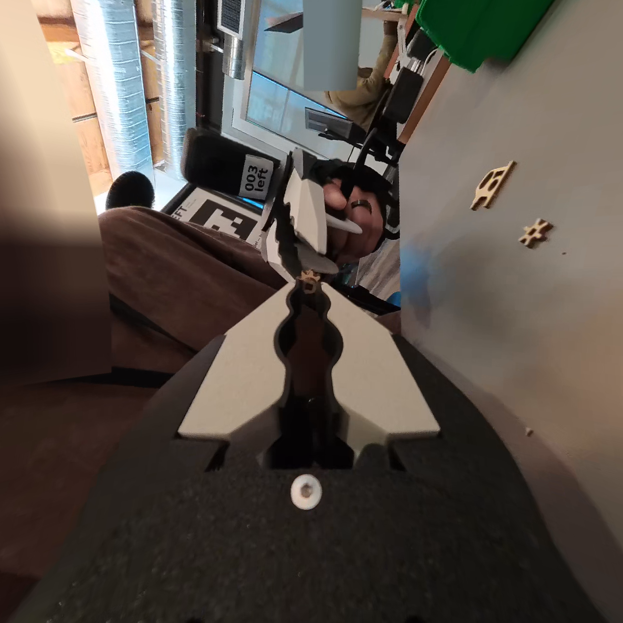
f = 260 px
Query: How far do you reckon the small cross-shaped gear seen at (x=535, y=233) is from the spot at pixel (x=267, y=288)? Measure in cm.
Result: Around 30.2 centimeters.
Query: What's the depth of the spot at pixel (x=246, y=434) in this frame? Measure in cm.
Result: It's about 6.5 centimeters away.
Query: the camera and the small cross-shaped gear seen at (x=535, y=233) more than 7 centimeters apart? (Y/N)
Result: Y
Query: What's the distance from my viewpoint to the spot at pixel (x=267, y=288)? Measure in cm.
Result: The camera is 37.9 centimeters from the spot at pixel (x=267, y=288).
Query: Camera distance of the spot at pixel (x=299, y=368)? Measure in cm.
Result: Approximately 31.5 centimeters.
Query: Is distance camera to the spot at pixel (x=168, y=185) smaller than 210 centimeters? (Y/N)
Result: N
